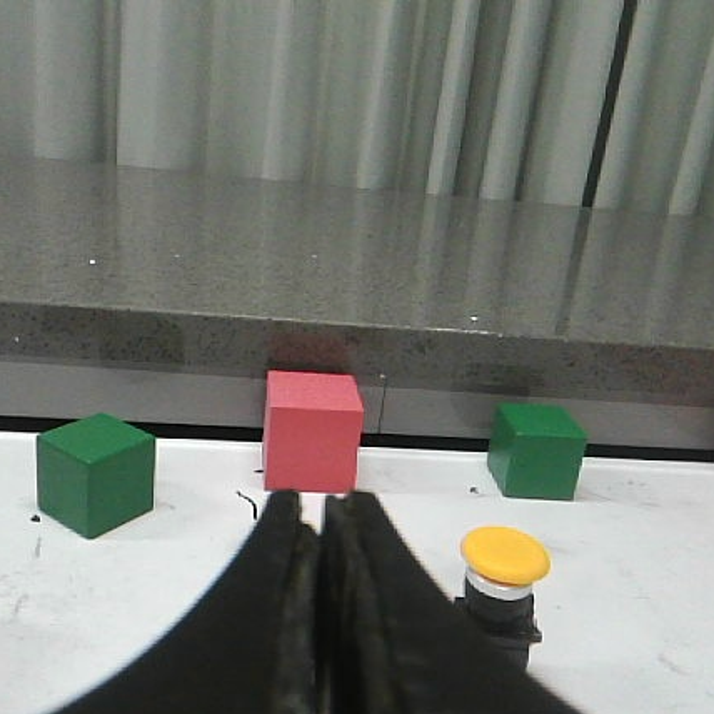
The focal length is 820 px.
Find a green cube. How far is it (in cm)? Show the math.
Location: (94, 459)
Edge pixels: (95, 416), (95, 536)
Span in the image = 536 - 416 = 120 px
Real span ≈ 7.1 cm
Depth = focal length · real span / span in the image = 820 · 7.1 / 120 = 48.5 cm
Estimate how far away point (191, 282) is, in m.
0.621
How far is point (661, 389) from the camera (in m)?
0.604
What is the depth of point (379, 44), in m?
1.094
